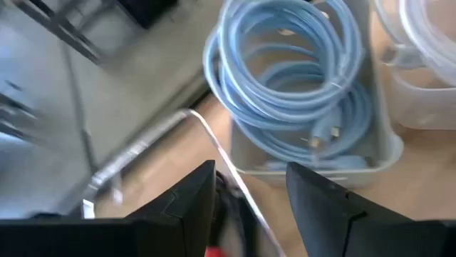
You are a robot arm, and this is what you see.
<question>In the direction the fingers point, how far is the blue coils at 296,85 ahead of the jaws? A rough figure will do.</question>
<answer>18cm.</answer>
<question>I'm aiming for the blue coils at 296,85: left or right from here?</question>
<answer>Right.</answer>
<question>image from the wrist: is it up or down to get on the blue coils at 296,85</question>
<answer>Up.</answer>
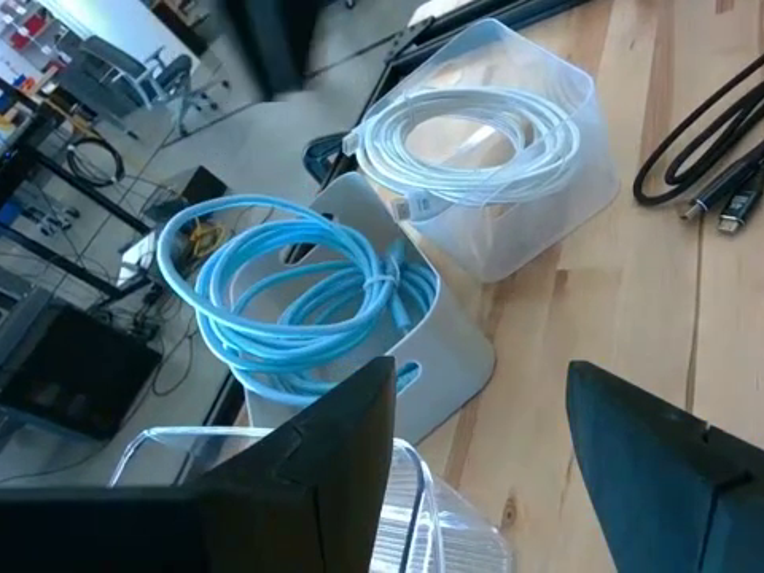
<question>In the direction the fingers point, how far is the blue coils at 300,287 ahead of the jaws? A rough figure will do.</question>
<answer>29cm.</answer>
<question>I'm aiming for the blue coils at 300,287: left or right from here?</question>
<answer>Left.</answer>
<question>image from the wrist: is it up or down to get on the white coils at 468,144</question>
<answer>Up.</answer>
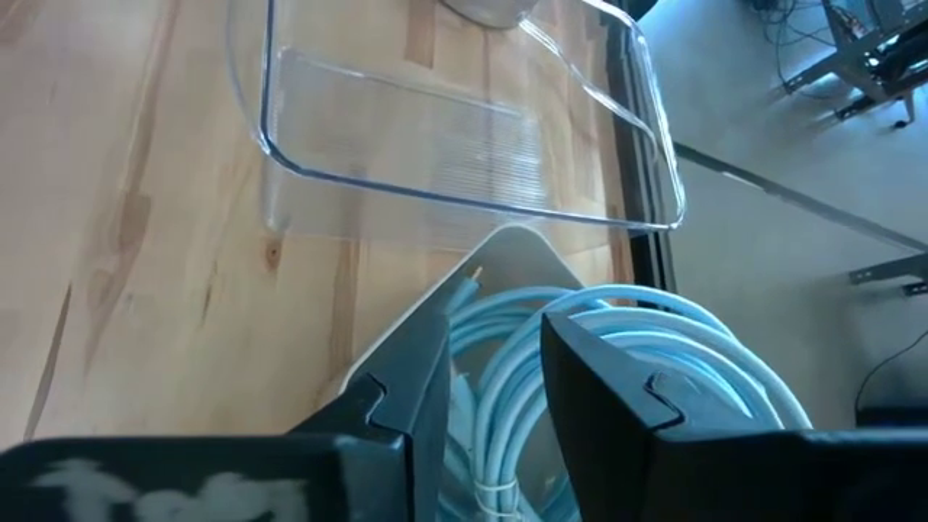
<question>In the direction the fingers point, how far is the light blue round coils at 654,337 ahead of the jaws? A rough figure will do.</question>
<answer>8cm.</answer>
<question>I'm aiming for the light blue round coils at 654,337: left or right from here?</question>
<answer>Right.</answer>
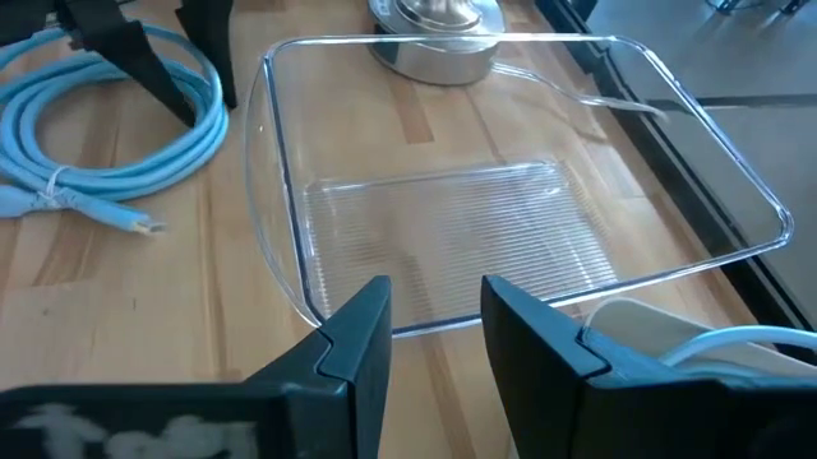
<question>In the direction the fingers point, how far is the empty tub at 512,203 ahead of the jaws? A rough figure will do.</question>
<answer>20cm.</answer>
<question>I'm aiming for the empty tub at 512,203: left or right from here?</question>
<answer>Right.</answer>
